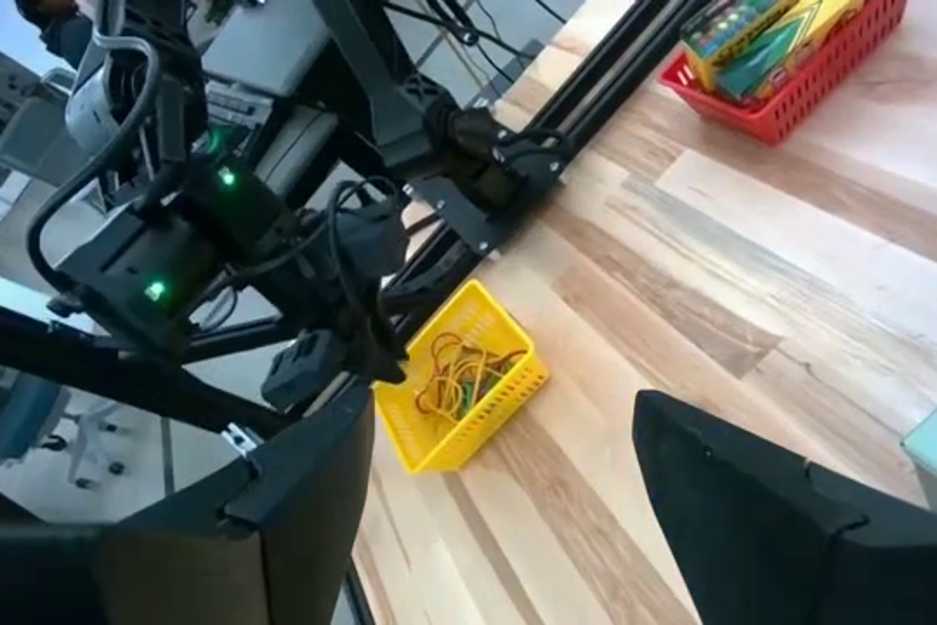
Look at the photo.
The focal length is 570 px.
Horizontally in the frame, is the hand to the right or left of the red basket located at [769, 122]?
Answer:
left
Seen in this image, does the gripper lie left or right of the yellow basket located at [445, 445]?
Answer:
right
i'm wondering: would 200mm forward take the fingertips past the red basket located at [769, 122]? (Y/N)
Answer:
N
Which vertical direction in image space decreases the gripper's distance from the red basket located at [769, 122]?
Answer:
up
